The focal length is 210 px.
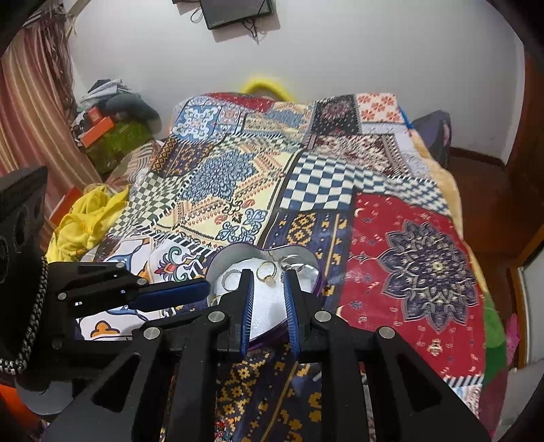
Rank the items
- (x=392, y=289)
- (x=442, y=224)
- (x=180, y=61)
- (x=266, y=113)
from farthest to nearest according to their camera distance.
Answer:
(x=180, y=61) > (x=266, y=113) > (x=442, y=224) > (x=392, y=289)

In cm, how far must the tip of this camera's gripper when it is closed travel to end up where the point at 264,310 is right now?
3.6

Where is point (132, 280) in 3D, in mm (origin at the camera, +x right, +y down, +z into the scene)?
(-89, 38, 117)

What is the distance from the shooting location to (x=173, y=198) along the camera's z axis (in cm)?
33.4

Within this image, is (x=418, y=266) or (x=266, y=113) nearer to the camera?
(x=418, y=266)

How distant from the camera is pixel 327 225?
21.3 cm

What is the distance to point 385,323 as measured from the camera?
130mm

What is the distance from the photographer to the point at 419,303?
0.129 metres

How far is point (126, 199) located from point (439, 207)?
2.615ft

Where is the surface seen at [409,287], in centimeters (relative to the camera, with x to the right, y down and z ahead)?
(12.2, 5.3, 14.2)

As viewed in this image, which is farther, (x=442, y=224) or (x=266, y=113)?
(x=266, y=113)

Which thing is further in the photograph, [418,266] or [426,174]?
[426,174]

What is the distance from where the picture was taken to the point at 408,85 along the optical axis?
85.1 cm

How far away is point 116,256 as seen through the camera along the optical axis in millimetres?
227

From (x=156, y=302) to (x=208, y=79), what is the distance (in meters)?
1.488

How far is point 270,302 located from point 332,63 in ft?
4.318

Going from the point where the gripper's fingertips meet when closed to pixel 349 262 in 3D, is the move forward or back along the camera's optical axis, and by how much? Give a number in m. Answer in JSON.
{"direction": "forward", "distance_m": 0.050}

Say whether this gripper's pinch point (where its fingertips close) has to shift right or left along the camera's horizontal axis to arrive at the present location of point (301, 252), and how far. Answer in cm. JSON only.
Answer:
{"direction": "right", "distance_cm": 2.9}

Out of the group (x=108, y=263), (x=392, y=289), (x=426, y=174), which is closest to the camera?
(x=108, y=263)

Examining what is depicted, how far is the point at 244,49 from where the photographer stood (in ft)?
3.098

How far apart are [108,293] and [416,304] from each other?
227 millimetres

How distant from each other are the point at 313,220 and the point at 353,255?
62 millimetres

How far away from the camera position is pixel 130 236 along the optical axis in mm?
258

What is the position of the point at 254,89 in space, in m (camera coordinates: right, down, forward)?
(-0.069, -0.858, 1.135)

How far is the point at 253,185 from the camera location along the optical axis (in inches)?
11.04

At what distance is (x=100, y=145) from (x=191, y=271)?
1.597 metres

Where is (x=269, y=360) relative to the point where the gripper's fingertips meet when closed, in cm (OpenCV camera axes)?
(0.2, 6.9, 1.0)
